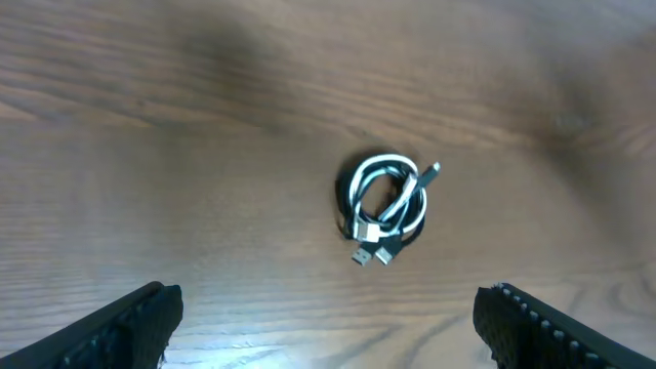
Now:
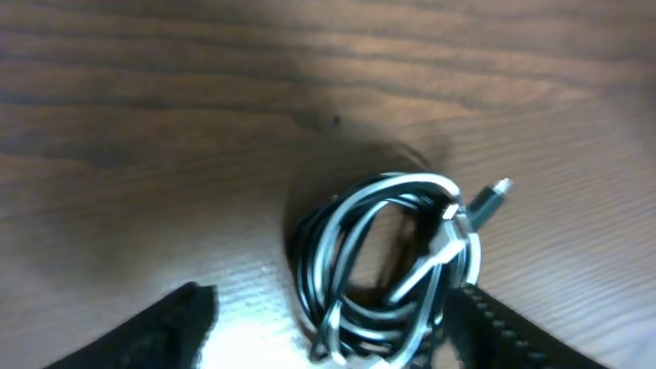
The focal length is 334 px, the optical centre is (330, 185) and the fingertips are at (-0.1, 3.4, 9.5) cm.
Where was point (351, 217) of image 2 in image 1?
[368, 170]
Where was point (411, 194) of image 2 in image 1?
[395, 168]
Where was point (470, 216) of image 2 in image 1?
[421, 178]
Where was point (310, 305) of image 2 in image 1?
[345, 207]
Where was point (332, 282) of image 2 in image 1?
[357, 194]
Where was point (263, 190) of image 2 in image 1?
[328, 156]
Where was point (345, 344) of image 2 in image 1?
[360, 219]
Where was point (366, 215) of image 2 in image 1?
[374, 172]
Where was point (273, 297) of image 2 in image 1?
[326, 207]
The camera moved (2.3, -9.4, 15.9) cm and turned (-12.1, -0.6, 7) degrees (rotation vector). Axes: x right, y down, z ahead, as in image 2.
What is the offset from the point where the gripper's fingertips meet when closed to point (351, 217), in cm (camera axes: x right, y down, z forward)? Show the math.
Match in image 1: (368, 170)
Lens distortion: small
Corrected for the turn = (368, 170) rotated by (12.1, 0.6, -7) degrees = (366, 93)
Parallax in y = 93 − 217 = -124 px
Pixels from centre = 93 − 185 = -92 px
Depth = (focal length × move down − pixels from centre × move ahead) ÷ parallax = (334 × (-9.4) − (-92) × 15.9) ÷ (-124) = (-3139.6 − (-1462.8)) ÷ (-124) = -1676.8 ÷ (-124) = 13.5 cm
Right of the camera = (x − centre x) × depth ÷ focal length = (351 − 330) × 13.5 ÷ 334 = 0.8 cm
Down from the camera = (y − centre y) × depth ÷ focal length = (217 − 185) × 13.5 ÷ 334 = 1.3 cm
From the fingertips = (right, down, depth) − fingertips = (0.8, 1.3, 13.5) − (-0.1, 3.4, 9.5) = (0.9, -2.1, 4.0) cm
Between the fingers? no
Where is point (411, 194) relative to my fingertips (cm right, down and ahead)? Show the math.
Match in image 1: (395, 168)
Lens distortion: small
Corrected for the turn = (395, 168) rotated by (12.1, 0.6, -7) degrees = (394, 87)
Parallax in y = 87 − 194 = -107 px
Pixels from centre = 87 − 185 = -98 px
Depth = (focal length × move down − pixels from centre × move ahead) ÷ parallax = (334 × (-9.4) − (-98) × 15.9) ÷ (-107) = (-3139.6 − (-1558.2)) ÷ (-107) = -1581.4 ÷ (-107) = 14.8 cm
Right of the camera = (x − centre x) × depth ÷ focal length = (411 − 330) × 14.8 ÷ 334 = 3.6 cm
Down from the camera = (y − centre y) × depth ÷ focal length = (194 − 185) × 14.8 ÷ 334 = 0.4 cm
From the fingertips = (right, down, depth) − fingertips = (3.6, 0.4, 14.8) − (-0.1, 3.4, 9.5) = (3.7, -3.0, 5.3) cm
Between the fingers? no
